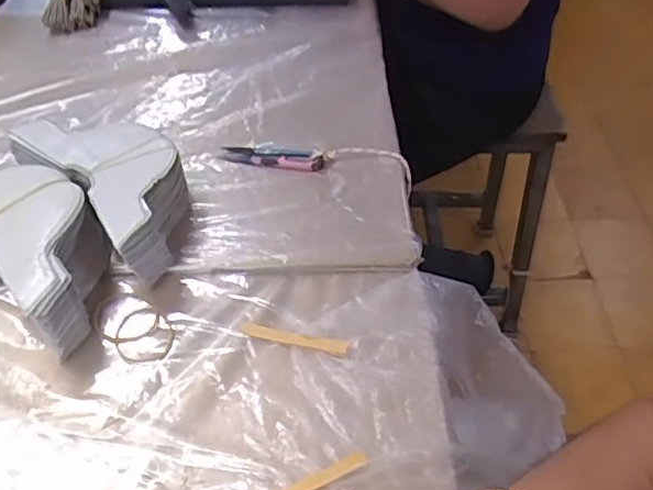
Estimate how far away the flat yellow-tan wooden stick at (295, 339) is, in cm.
47.6
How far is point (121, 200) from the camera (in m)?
0.494
